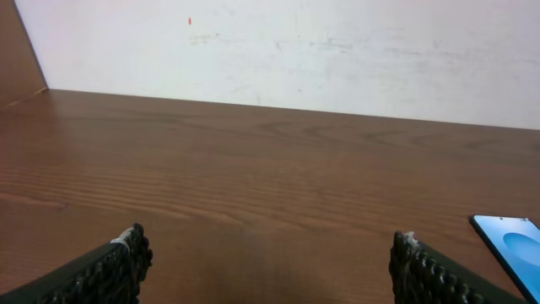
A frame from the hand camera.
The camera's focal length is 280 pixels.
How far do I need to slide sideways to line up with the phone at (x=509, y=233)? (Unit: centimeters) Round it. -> 28 centimeters to the right
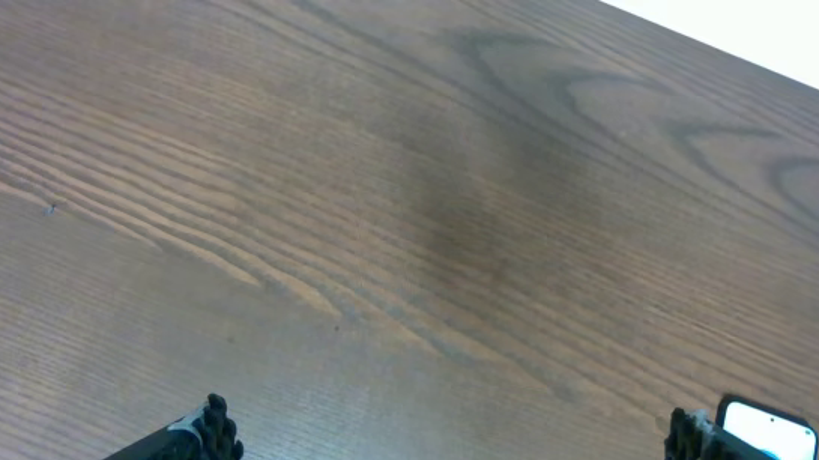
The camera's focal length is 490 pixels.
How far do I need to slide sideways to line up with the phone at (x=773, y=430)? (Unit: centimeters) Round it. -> 23 centimeters to the right
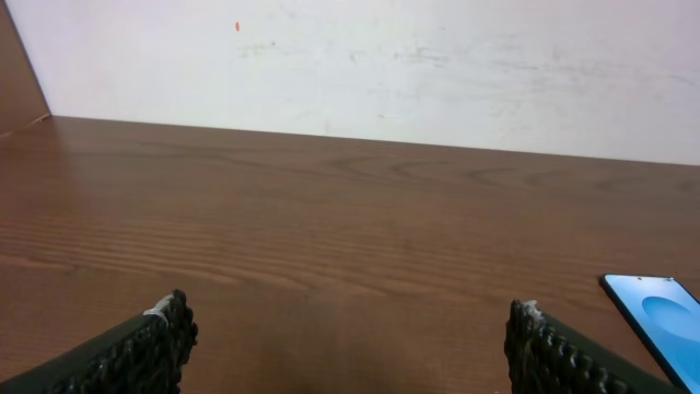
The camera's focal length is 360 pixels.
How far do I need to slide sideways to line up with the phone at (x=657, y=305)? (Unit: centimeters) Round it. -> 28 centimeters to the right
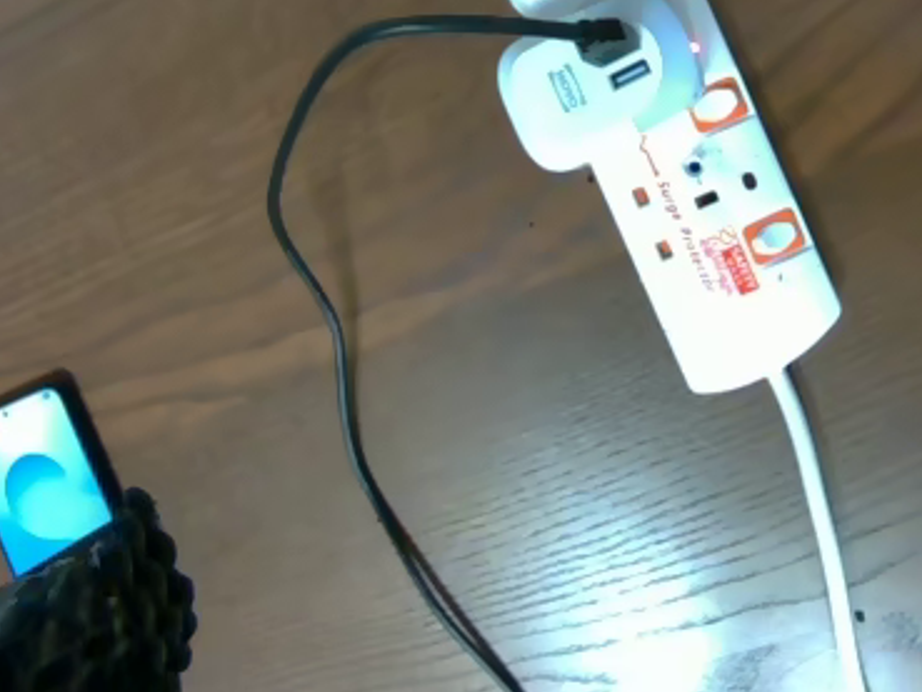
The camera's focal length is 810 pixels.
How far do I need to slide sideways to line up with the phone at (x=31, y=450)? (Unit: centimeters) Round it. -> 26 centimeters to the left
